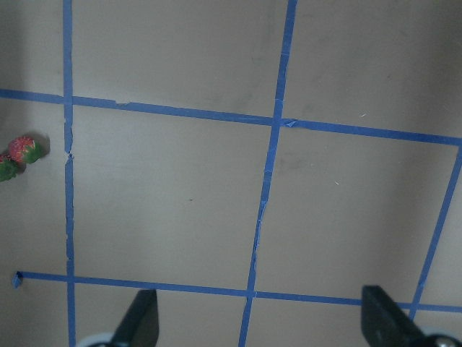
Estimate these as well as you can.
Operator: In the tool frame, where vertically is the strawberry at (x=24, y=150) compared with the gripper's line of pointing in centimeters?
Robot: 6.3 cm up
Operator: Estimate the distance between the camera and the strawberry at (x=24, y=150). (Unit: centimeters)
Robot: 37.3 cm
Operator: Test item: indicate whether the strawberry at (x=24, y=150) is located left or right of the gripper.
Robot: left
